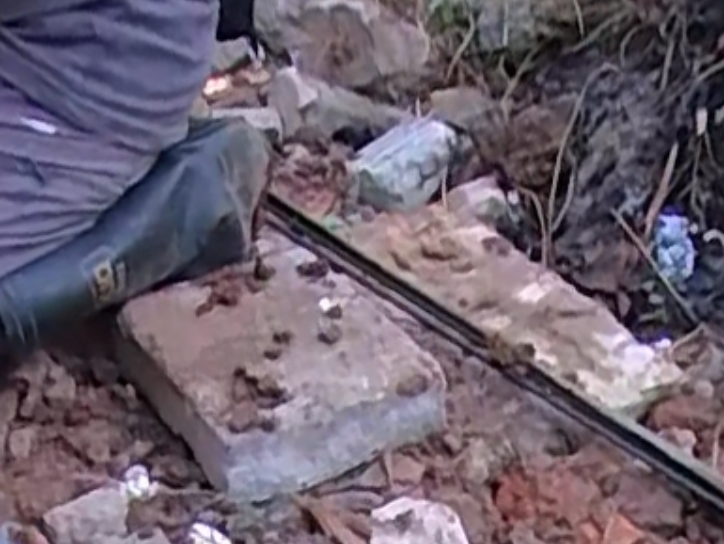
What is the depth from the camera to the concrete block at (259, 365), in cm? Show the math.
Opposite edges: (166, 424), (387, 310)
Real span across the view ~ 21.5 cm
Span in pixels = sqrt((387 - 166)**2 + (424 - 310)**2) = 249 px
Focal length ~ 1140 px
Depth = focal length * real span / span in pixels = 1140 * 21.5 / 249 = 98.4 cm
